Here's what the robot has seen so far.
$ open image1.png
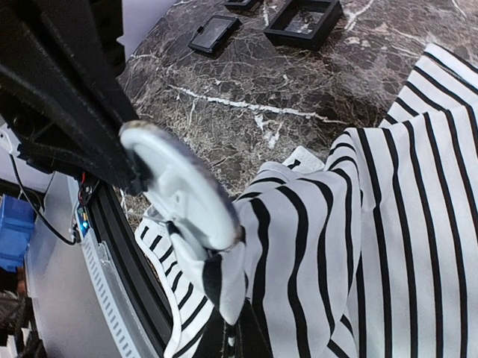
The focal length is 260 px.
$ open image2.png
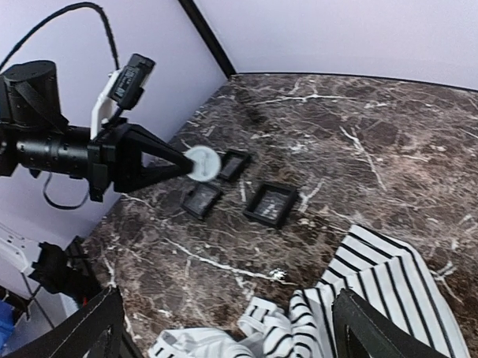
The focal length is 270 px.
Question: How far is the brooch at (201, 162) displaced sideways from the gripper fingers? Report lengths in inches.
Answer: Left 1 inch.

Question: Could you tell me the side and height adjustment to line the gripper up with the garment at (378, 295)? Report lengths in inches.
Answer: Right 7 inches, then down 6 inches.

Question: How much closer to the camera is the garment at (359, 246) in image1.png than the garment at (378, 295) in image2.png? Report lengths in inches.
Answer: 5 inches.

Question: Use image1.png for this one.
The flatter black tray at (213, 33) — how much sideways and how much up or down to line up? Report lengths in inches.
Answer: Left 1 inch, then up 5 inches.

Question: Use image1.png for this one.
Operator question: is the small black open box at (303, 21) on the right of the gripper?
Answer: Yes.

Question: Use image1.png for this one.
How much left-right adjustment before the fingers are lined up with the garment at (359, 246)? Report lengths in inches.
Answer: Right 3 inches.

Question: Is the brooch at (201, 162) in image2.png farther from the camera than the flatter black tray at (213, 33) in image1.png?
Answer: No.

